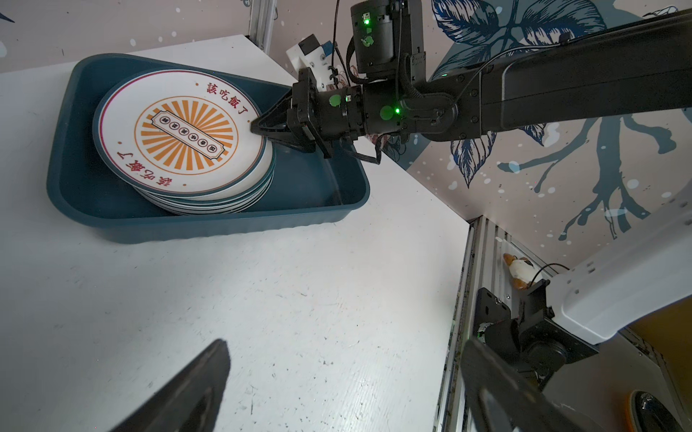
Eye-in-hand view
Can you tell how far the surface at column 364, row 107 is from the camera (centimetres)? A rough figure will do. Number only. 28
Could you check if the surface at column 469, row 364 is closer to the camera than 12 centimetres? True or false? true
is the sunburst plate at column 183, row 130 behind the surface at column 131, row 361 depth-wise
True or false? true
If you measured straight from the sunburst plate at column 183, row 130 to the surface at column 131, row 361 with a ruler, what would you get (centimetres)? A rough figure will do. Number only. 24
